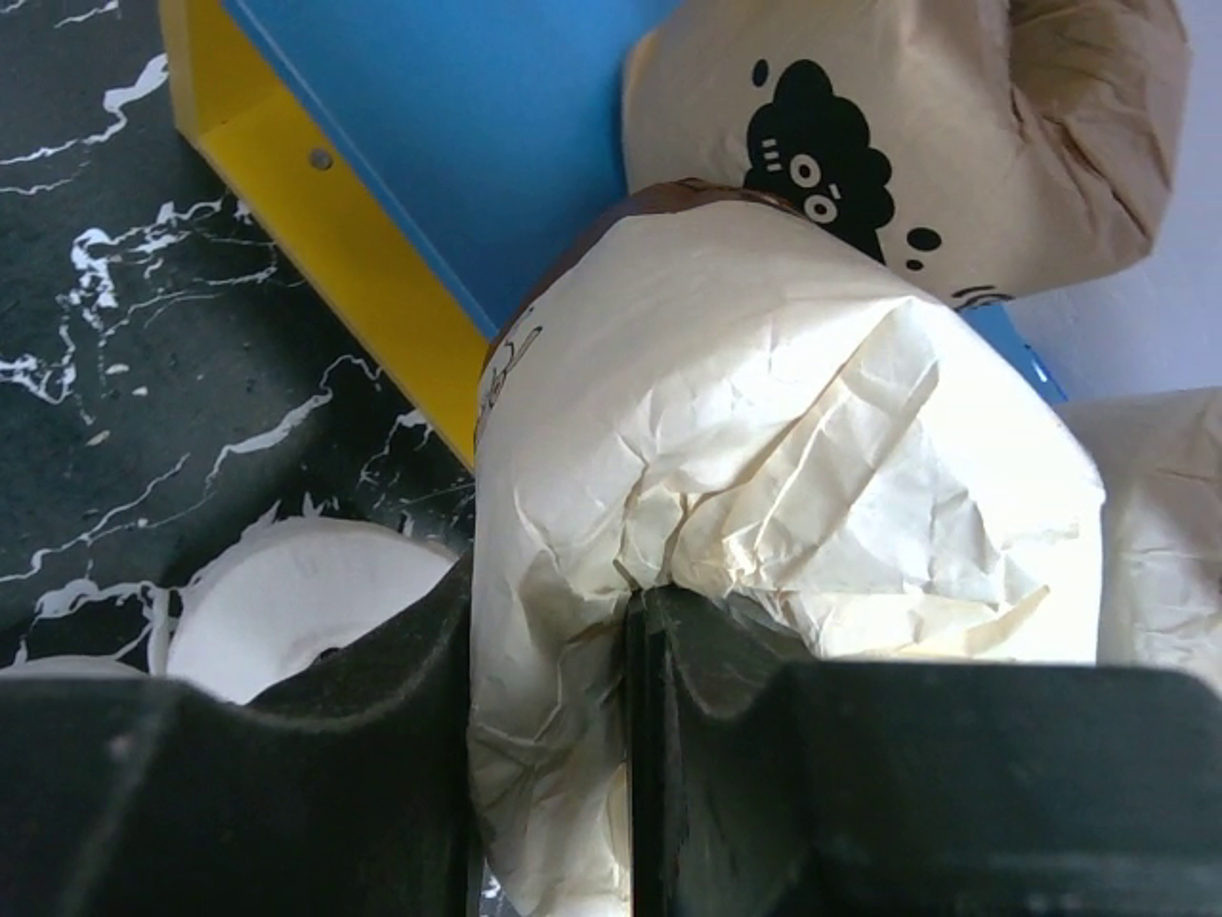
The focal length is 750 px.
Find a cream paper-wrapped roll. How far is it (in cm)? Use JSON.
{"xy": [732, 409], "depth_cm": 9.5}
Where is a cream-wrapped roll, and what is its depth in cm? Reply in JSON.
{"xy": [1152, 501], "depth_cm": 19.3}
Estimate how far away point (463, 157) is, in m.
0.218
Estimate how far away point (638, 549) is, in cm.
10.0
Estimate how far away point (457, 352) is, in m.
0.355
